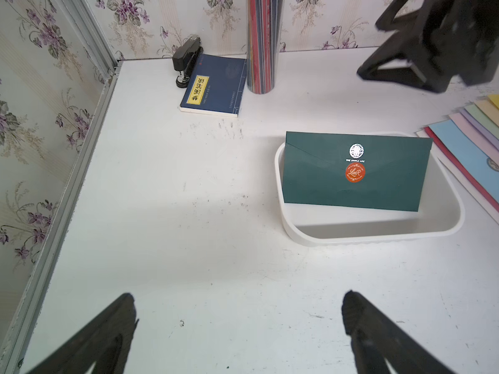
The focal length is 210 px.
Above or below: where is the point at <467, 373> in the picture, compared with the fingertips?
Below
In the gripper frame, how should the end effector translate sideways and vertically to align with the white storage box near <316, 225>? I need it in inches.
4.6 in right, 4.6 in down
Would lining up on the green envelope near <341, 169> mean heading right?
Yep
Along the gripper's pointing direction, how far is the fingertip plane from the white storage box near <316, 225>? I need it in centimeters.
20.9 cm
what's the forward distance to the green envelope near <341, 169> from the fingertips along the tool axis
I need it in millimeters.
227 mm
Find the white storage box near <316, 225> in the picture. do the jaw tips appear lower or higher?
Lower
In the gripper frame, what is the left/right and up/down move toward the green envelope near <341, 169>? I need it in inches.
5.8 in right, 1.4 in down
